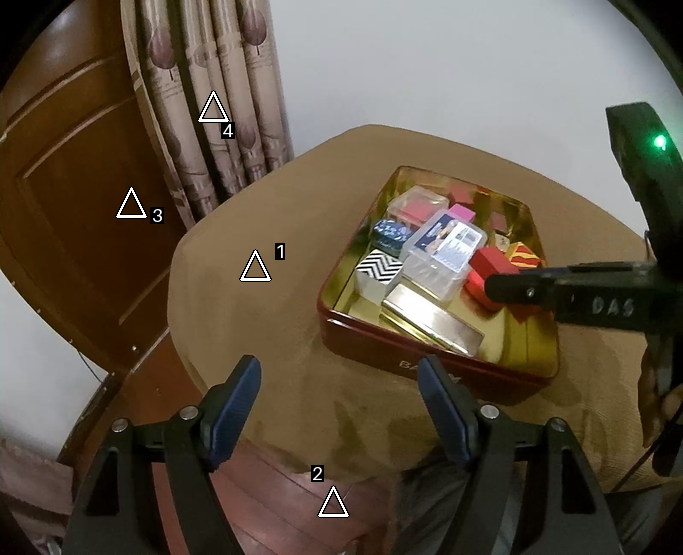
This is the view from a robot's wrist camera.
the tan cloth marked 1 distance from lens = 26.8 centimeters
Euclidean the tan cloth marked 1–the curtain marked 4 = 59.8 centimeters
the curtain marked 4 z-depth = 52.8 centimeters
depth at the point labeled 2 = 52.3 centimeters
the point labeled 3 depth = 57.7 centimeters
